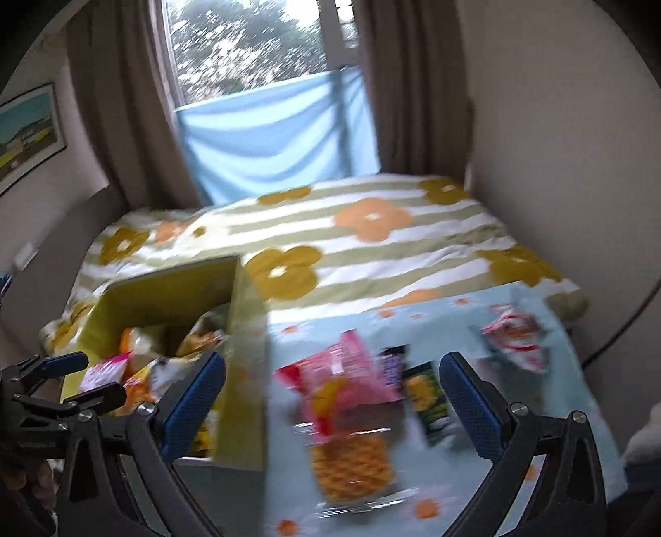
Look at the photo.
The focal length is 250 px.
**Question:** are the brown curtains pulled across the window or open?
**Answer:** the curtains are open, with one hanging on each side of the window.

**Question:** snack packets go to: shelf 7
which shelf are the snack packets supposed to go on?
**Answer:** they should go on shelf 7.

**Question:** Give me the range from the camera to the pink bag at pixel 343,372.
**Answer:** 0.247 metres

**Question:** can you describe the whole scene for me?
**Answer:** it's a bedroom with a bed covered in a striped, flowery bedspread under a window. in front there's a yellow-green box with packets inside and more packets lying on a light blue flowered cloth. two black gripper arms with blue pads reach in from the bottom.

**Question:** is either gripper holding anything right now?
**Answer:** no, neither gripper seems to be holding anything.

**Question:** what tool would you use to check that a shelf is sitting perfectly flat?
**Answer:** a spirit level

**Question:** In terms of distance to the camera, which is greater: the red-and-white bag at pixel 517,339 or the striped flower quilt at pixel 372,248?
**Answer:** the striped flower quilt

